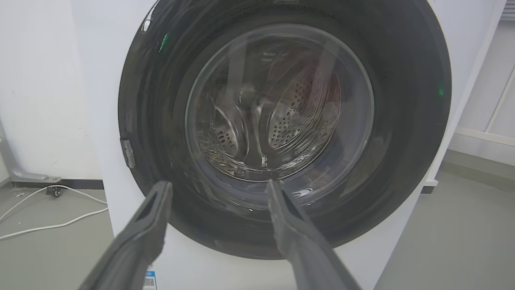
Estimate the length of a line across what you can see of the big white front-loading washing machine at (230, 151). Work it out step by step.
Actual span ≈ 54.3 cm
Endpoints: (98, 151), (436, 151)
Apparent span = 436 - 98 = 338 px
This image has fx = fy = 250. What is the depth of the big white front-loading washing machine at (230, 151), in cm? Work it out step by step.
Distance from the camera = focal length · actual span / apparent span = 250 · 54.3 / 338 = 40.2 cm
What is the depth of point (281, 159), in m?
0.499
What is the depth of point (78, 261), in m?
0.747
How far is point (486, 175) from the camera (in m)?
1.313
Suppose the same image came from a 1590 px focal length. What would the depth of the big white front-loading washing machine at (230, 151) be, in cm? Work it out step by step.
Distance from the camera = focal length · actual span / apparent span = 1590 · 54.3 / 338 = 255.4 cm
